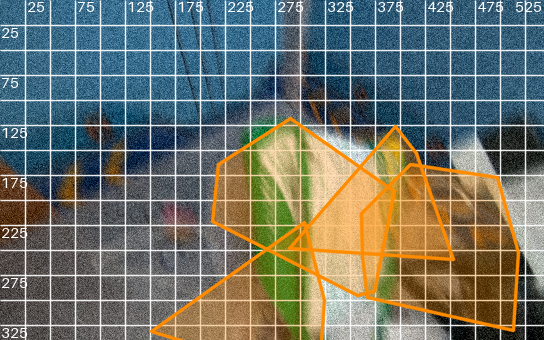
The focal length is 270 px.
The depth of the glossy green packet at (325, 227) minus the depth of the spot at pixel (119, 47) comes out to -40.6 cm.
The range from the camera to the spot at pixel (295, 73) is 73.7 cm.
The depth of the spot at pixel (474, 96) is 40.9 cm.
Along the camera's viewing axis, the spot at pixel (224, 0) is 54.0 cm out.
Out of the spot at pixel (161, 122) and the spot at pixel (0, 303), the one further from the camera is the spot at pixel (161, 122).
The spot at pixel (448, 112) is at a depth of 45.5 cm.
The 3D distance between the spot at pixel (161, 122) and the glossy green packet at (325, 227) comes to 60.0 cm.
